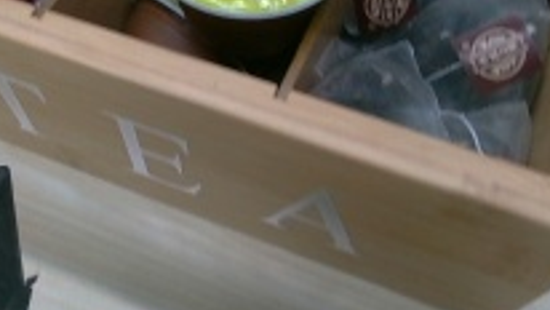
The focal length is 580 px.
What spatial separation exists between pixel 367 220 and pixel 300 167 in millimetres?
26

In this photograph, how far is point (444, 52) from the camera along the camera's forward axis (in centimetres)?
18.3

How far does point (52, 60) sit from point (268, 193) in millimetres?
70

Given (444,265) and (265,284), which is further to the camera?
(265,284)

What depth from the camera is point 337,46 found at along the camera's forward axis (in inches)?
7.21

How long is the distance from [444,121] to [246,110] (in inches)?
2.52

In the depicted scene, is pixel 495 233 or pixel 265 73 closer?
pixel 495 233

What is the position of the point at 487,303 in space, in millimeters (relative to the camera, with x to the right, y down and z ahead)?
(63, 44, 177)

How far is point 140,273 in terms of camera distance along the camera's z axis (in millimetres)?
195

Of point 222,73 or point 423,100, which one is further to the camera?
point 423,100

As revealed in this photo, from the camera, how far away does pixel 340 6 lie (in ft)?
0.564

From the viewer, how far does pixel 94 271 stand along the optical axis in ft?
0.638

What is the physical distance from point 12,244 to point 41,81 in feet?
0.310

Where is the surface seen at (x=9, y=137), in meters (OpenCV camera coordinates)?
(-0.099, -0.006, 0.210)

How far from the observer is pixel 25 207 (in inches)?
8.06

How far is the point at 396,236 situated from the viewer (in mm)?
162

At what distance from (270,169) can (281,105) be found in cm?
2.2

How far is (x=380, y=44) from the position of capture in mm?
192

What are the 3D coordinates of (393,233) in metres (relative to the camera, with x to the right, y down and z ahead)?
(0.032, 0.021, 0.161)

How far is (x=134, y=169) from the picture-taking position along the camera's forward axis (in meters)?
0.191

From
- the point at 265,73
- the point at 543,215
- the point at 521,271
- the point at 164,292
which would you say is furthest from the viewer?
the point at 164,292

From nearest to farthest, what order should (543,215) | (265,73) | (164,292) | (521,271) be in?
(543,215)
(521,271)
(265,73)
(164,292)

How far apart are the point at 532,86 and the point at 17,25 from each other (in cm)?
15.1
